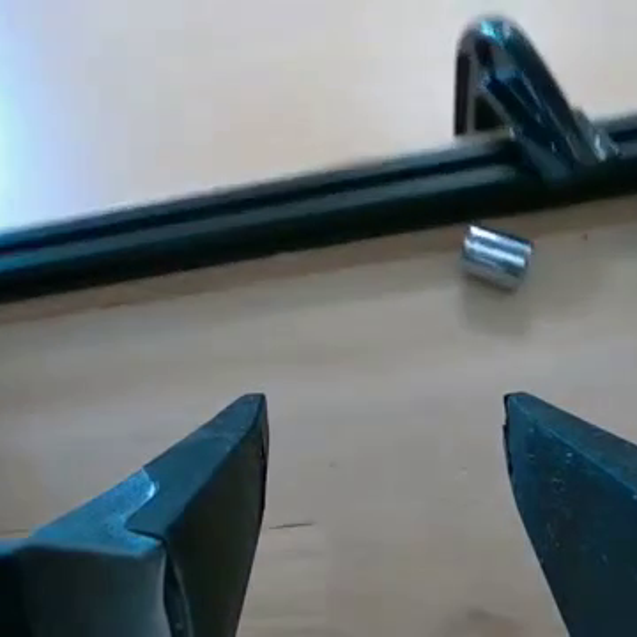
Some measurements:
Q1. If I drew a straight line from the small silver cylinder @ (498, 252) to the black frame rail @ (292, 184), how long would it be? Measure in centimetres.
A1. about 7.6 cm

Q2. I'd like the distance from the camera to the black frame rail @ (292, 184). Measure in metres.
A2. about 0.208 m

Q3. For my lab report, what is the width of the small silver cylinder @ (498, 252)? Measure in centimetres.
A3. about 2.2 cm

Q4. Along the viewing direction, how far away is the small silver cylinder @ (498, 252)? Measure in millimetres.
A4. about 188 mm

